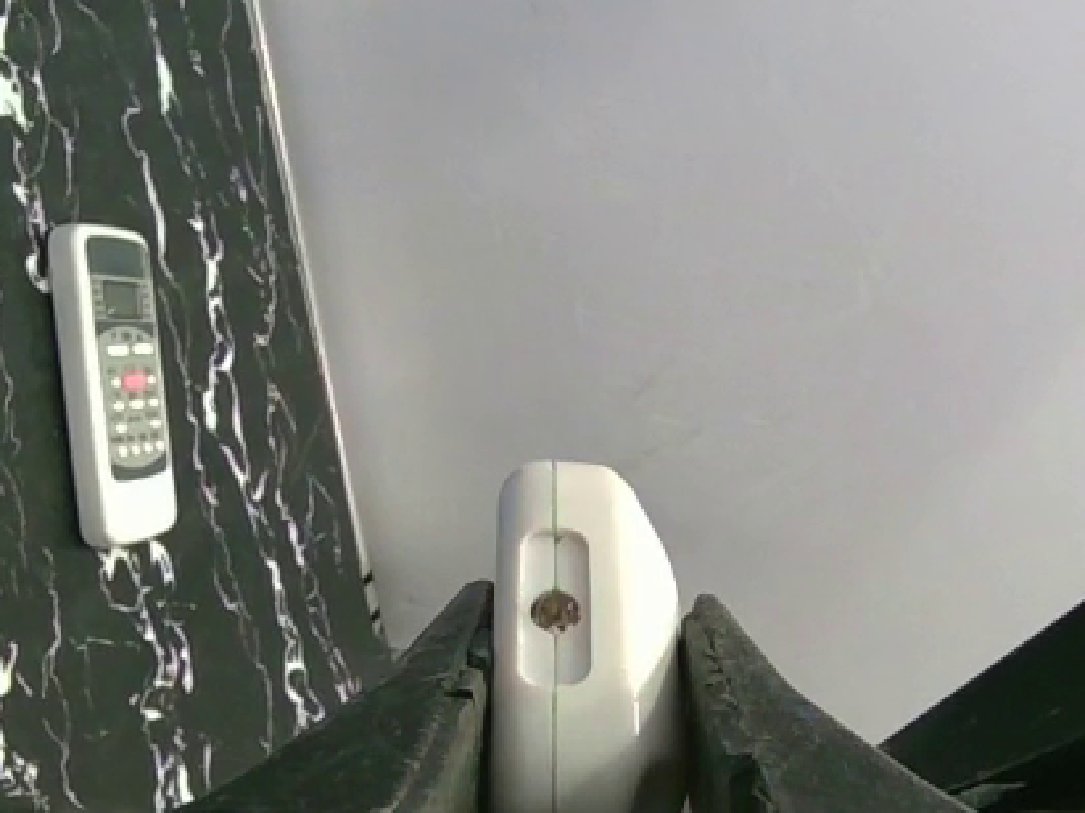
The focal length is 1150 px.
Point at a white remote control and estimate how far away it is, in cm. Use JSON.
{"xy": [98, 257], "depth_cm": 47.1}
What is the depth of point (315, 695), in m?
0.69
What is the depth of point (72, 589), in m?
0.46
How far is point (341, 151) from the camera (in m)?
0.74
